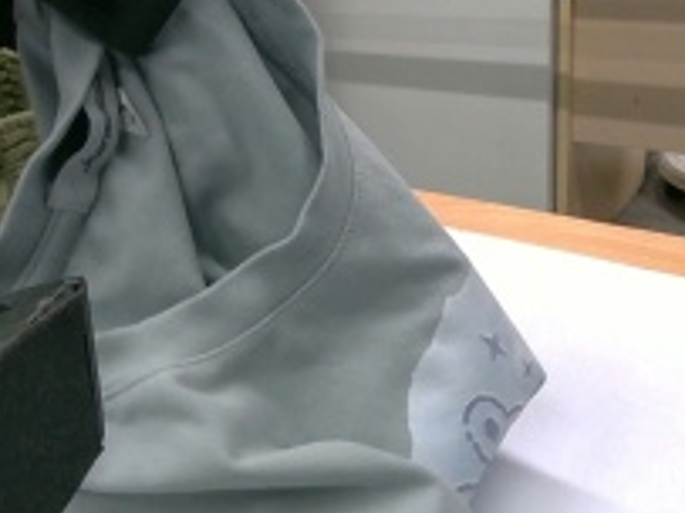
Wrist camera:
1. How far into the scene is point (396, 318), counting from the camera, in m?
Approximately 0.249 m.
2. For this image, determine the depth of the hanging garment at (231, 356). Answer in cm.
Approximately 21.4 cm.
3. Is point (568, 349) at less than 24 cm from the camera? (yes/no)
No.
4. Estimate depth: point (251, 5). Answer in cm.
Approximately 22.6 cm.
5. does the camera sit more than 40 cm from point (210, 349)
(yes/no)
No.
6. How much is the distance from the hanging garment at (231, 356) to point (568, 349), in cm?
Approximately 21.5 cm.
